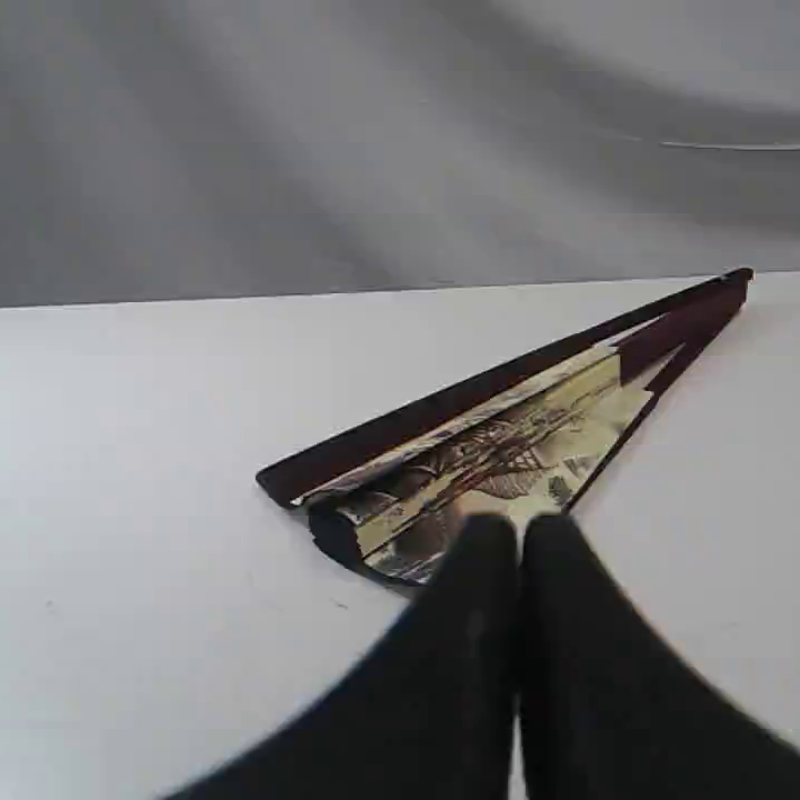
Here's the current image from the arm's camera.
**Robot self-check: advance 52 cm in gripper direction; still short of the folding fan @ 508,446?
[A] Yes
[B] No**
B

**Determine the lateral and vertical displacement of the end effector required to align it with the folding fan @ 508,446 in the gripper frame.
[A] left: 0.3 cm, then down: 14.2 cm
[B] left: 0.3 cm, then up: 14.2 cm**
A

